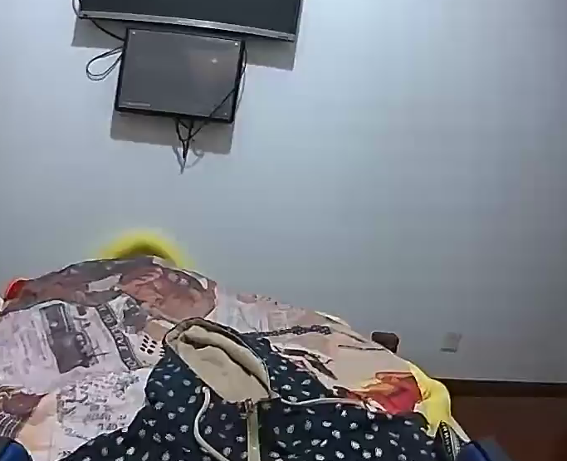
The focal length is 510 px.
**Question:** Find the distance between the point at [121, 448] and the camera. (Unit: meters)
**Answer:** 0.554m.

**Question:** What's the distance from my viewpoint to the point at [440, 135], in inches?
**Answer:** 73.9in.

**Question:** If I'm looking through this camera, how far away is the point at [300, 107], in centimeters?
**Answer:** 176.4cm.

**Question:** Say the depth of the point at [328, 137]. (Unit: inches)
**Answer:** 71.0in.

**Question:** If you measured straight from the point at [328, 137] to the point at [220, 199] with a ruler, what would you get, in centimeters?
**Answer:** 44.3cm.

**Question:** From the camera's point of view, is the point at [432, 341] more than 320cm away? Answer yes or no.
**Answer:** No.

